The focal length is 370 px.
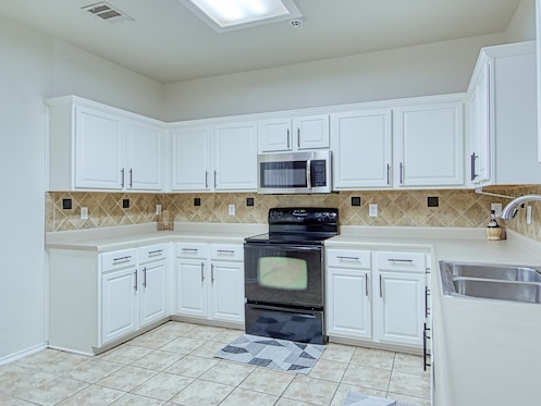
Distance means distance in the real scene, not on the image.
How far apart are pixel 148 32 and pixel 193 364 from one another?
2.66 meters

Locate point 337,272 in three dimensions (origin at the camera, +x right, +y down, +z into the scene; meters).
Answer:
(0.56, 0.58, 3.04)

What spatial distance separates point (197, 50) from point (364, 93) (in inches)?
64.5

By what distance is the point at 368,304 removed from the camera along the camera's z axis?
9.65 feet

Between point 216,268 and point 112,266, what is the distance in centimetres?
91

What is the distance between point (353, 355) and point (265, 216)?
1.63 metres

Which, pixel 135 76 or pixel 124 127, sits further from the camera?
pixel 135 76

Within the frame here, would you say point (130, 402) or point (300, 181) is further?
point (300, 181)

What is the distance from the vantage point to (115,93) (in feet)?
12.5

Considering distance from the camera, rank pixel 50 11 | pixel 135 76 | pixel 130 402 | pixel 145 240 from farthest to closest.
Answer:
pixel 135 76 > pixel 145 240 > pixel 50 11 > pixel 130 402

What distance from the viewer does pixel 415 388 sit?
2.35 m

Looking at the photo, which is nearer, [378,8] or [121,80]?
[378,8]

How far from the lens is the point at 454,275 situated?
1819mm

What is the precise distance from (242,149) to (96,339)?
2045 mm

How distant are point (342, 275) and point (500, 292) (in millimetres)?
1450

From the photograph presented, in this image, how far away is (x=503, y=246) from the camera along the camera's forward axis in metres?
2.62

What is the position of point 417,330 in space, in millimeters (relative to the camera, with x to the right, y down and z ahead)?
(1122, 968, 2783)

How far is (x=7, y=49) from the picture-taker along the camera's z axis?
9.35 ft

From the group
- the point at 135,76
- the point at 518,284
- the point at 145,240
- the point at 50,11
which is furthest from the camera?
the point at 135,76

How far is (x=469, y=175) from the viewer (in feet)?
9.20

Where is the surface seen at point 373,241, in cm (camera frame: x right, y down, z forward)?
(86, 31, 301)

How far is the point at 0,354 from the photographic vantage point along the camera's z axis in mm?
2836

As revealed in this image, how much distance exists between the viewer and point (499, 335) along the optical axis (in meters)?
0.98
